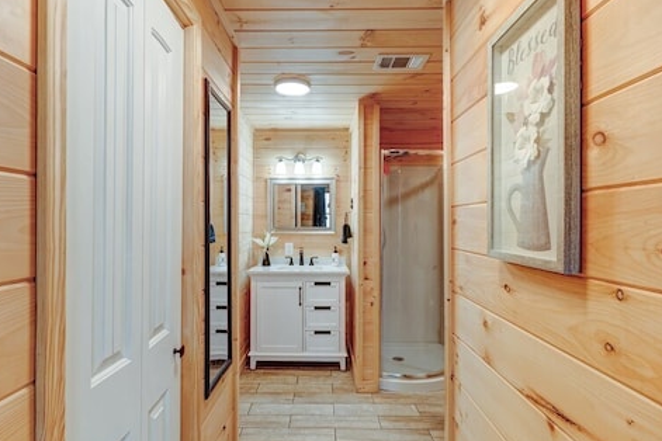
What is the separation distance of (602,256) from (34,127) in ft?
3.40

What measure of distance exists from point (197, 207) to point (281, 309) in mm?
2536

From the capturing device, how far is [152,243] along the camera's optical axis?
1.35 meters

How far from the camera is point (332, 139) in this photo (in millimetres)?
4645

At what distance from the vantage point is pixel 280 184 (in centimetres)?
461

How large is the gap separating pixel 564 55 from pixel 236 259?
1.94 m

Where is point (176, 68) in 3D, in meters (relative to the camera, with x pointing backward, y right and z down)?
(-1.55, -0.54, -0.54)

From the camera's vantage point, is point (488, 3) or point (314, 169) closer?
point (488, 3)

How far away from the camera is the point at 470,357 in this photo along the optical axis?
1.60 metres

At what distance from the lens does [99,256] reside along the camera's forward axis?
40.6 inches

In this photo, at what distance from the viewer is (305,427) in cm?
295

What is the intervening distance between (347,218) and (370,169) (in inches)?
39.9

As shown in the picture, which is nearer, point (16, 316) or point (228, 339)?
point (16, 316)

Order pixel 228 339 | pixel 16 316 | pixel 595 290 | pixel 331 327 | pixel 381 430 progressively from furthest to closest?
1. pixel 331 327
2. pixel 381 430
3. pixel 228 339
4. pixel 595 290
5. pixel 16 316

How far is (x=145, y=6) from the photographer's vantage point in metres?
1.28

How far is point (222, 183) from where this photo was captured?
7.28ft

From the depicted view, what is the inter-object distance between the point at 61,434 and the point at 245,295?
337cm

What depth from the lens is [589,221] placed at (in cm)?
88

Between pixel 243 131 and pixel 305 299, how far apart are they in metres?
1.64

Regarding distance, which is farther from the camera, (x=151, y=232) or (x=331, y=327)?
(x=331, y=327)

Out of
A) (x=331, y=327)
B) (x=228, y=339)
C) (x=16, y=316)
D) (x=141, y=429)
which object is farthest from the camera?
(x=331, y=327)

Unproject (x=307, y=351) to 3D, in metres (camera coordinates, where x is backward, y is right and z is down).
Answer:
(-4.08, -0.22, 1.20)

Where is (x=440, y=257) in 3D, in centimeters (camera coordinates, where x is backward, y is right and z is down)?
(-454, 109, 37)
